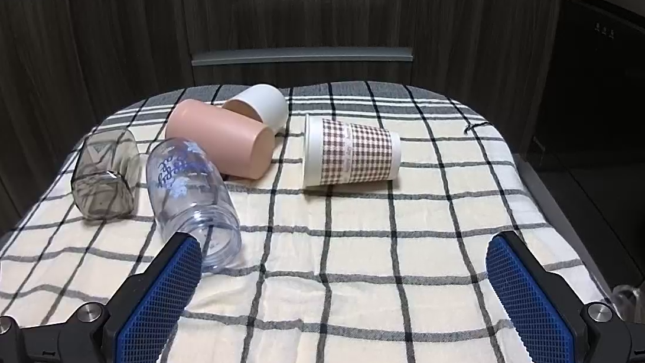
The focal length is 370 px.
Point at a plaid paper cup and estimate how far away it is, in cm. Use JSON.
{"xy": [351, 154], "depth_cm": 33.5}
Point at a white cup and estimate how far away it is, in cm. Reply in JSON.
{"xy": [259, 102], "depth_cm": 39.6}
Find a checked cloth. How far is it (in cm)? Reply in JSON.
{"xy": [368, 318], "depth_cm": 23.5}
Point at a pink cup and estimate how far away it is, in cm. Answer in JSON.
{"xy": [220, 145], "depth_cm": 34.3}
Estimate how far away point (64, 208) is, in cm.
31.0
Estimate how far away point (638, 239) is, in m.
0.531
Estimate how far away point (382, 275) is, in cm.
26.9
